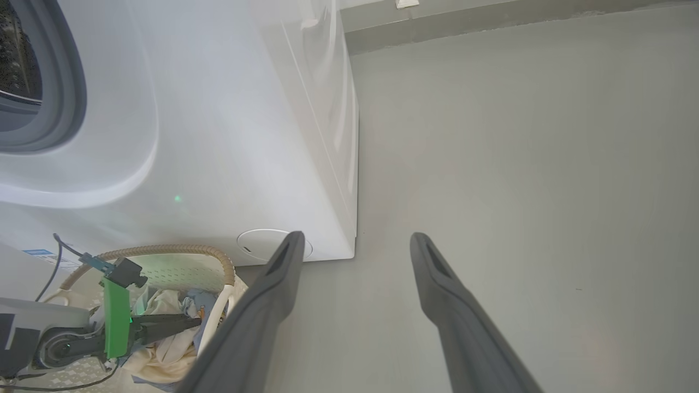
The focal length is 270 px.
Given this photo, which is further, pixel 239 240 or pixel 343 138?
pixel 343 138

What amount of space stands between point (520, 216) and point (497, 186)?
0.07 meters

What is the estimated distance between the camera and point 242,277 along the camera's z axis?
0.46 metres

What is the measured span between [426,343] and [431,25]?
915 millimetres

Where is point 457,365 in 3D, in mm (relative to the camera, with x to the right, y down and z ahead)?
(27, 38, 67)

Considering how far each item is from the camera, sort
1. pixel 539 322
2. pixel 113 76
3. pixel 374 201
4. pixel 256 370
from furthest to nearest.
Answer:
pixel 374 201 → pixel 539 322 → pixel 113 76 → pixel 256 370

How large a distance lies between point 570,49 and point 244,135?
3.003 feet

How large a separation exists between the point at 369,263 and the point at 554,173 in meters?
0.37

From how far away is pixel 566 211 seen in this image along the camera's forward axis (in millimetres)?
431

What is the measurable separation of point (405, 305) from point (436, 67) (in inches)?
27.37

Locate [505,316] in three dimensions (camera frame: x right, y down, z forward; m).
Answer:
(0.212, 0.135, 0.362)

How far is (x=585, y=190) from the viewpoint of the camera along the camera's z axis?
1.463 ft

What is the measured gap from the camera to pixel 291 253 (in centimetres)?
9.2

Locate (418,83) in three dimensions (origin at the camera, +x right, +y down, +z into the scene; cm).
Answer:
(18.7, -37.1, 73.6)

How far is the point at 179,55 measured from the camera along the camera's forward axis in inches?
6.98

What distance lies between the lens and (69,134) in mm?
255

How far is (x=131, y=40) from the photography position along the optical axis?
0.18m

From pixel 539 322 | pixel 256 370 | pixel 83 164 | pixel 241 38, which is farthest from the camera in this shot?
pixel 539 322

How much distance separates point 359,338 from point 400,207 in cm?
24.2

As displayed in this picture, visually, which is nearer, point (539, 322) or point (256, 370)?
point (256, 370)

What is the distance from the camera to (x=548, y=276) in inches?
14.93

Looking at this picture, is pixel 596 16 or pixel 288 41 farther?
pixel 596 16

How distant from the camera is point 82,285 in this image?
389 mm
